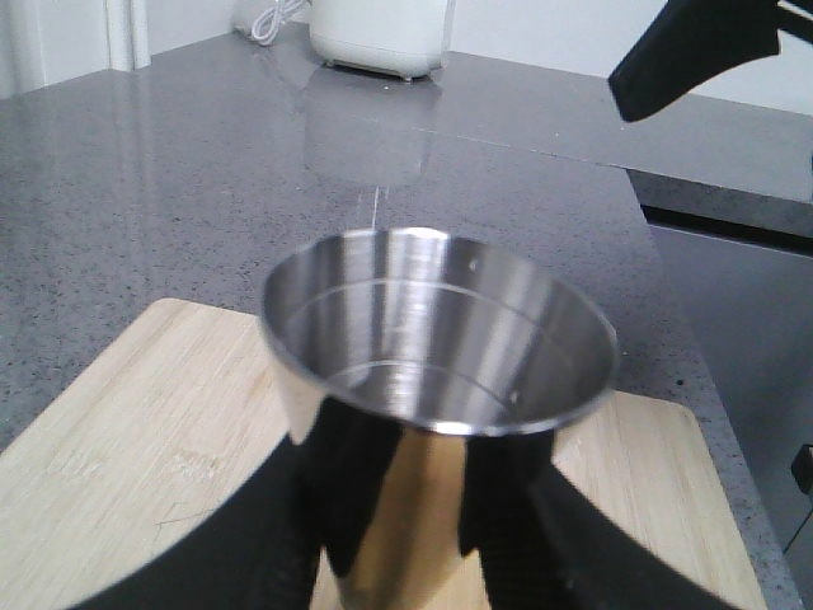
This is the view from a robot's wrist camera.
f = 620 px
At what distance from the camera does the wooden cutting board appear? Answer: 25.7 centimeters.
